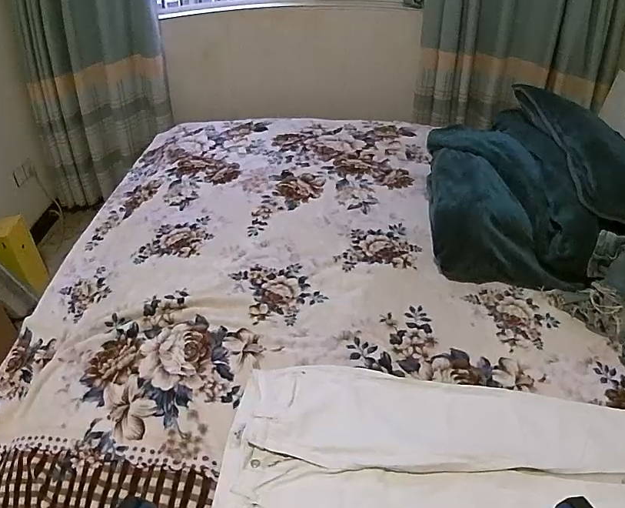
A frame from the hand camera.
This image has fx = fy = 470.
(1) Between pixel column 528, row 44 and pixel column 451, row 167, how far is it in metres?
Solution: approximately 0.96 m
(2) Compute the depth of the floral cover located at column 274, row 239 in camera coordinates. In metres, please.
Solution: approximately 1.26 m
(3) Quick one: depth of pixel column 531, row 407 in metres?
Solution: approximately 0.82 m
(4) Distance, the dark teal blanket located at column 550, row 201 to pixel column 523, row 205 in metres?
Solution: approximately 0.08 m
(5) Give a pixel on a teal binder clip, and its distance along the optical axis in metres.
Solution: This photo doesn't show any teal binder clip.
